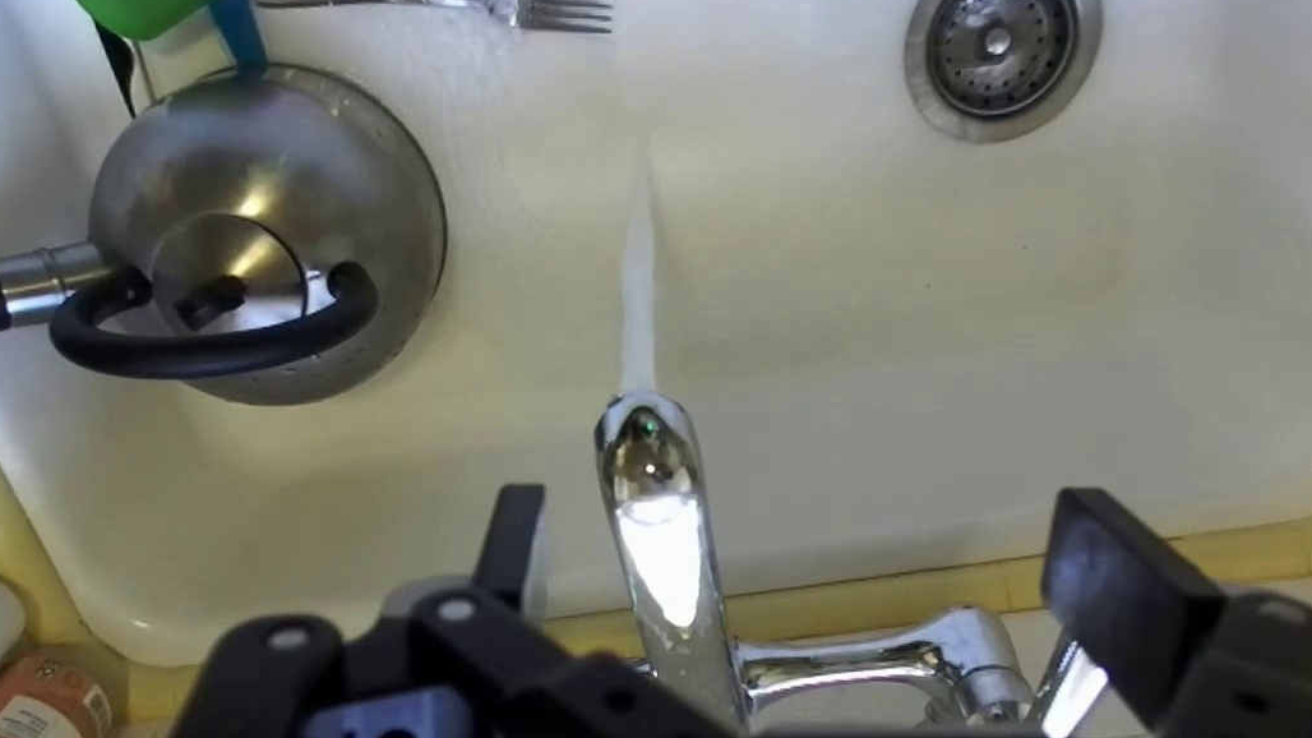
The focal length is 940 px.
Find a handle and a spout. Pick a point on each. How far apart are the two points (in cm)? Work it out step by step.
Handle: at (115, 354), depth ≈ 38.9 cm
Spout: at (648, 462), depth ≈ 24.5 cm
Gap in the image plane ≈ 22.0 cm
Depth gap = 38.9 − 24.5 = 14.4 cm
Distance = √(gap in the image plane² + depth gap²) = √(22.0² + 14.4²) = 26.3 cm
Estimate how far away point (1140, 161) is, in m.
0.564
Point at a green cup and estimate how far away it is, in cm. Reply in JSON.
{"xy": [161, 3], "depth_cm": 49.9}
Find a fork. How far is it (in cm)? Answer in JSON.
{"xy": [530, 3], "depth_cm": 53.2}
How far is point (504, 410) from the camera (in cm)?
65.1
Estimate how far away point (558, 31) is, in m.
0.542
